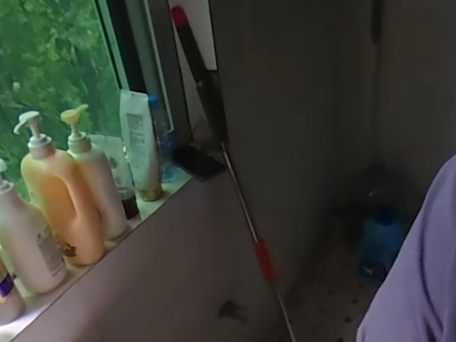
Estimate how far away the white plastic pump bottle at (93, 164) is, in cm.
68.6
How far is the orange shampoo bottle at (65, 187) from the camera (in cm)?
62.9
